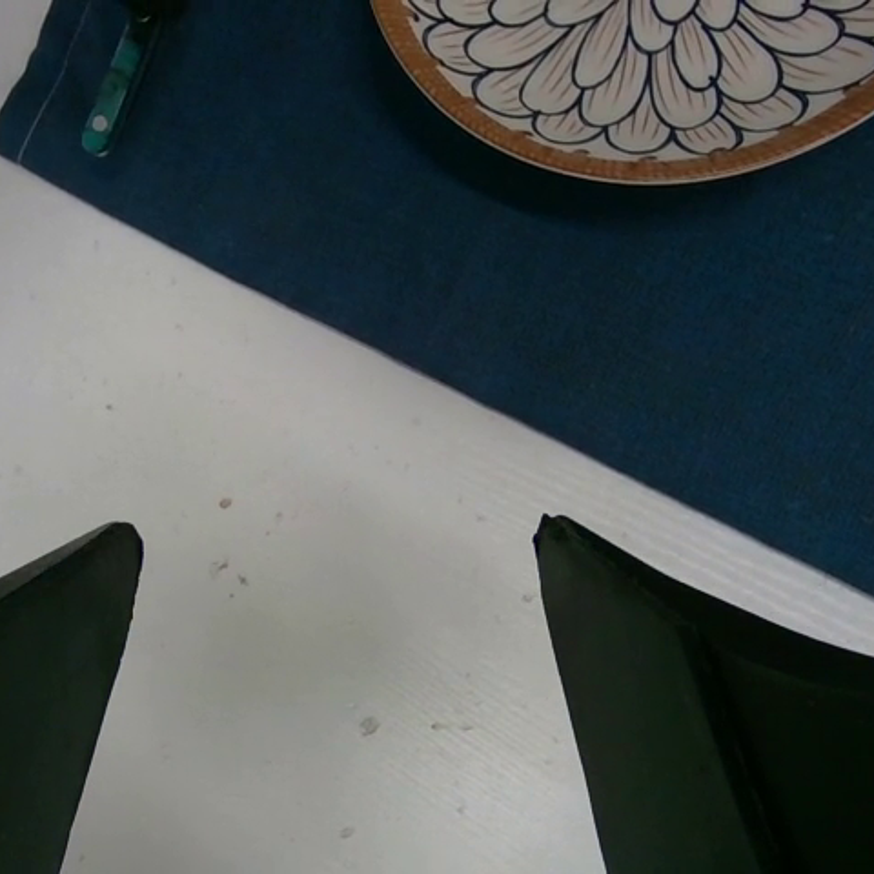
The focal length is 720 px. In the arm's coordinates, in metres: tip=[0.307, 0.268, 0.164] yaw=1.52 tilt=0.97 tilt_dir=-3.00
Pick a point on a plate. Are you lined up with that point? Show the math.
Plate: at (650, 75)
Spot straight below the gripper: (443, 513)
Error right in the picture ≈ 0.080 m
Error up in the picture ≈ 0.153 m
Picture right, in the arm's axes = (cos(yaw), sin(yaw)) = (cos(1.52), sin(1.52)) = (0.051, 0.999)
Picture up, in the arm's axes = (-sin(yaw), cos(yaw)) = (-0.999, 0.051)
Move = error right × picture right + error up × picture up = 0.080 × (0.051, 0.999) + 0.153 × (-0.999, 0.051) = (-0.149, 0.088) m
Target = tip + move = (0.307, 0.268) + (-0.149, 0.088) = (0.158, 0.356) m
Length of the move = √((-0.149)² + 0.088²) = 0.173 m
Lined up (within 0.02 m)? 0.173 ≥ 0.02, so no
